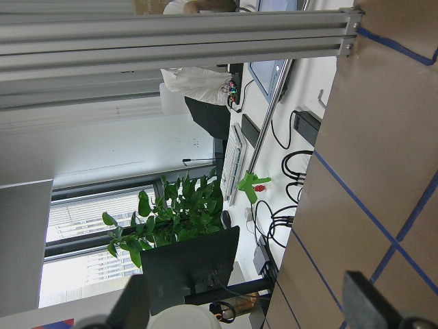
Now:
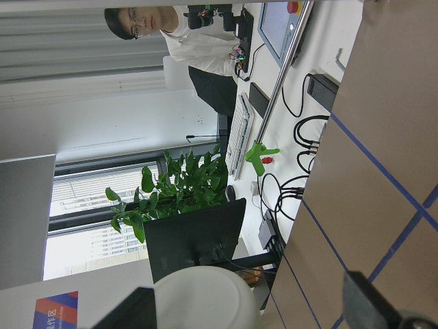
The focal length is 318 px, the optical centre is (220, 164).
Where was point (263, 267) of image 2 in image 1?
[259, 293]
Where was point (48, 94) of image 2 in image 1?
[47, 121]
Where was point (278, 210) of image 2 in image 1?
[271, 237]
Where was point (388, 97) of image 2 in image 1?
[361, 140]
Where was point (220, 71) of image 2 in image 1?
[214, 101]
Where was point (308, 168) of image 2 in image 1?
[297, 198]
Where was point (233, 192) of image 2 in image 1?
[228, 218]
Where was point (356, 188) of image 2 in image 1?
[338, 221]
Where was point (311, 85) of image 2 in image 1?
[296, 121]
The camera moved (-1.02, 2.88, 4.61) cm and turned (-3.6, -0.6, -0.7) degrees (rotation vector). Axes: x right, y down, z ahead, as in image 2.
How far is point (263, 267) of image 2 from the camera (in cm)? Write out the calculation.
Match in image 1: (259, 293)
Lens distortion: small
Corrected for the turn = (259, 293) rotated by (3.6, 0.6, 0.7) degrees = (260, 271)
Parallax in y = 271 − 267 = 4 px, too small to triangulate
Estimated depth ≈ 124.3 cm
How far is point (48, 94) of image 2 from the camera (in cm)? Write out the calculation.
Match in image 1: (47, 121)
Lens distortion: small
Corrected for the turn = (47, 121) rotated by (3.6, 0.6, 0.7) degrees = (50, 99)
Parallax in y = 99 − 94 = 5 px, too small to triangulate
Estimated depth ≈ 335.9 cm
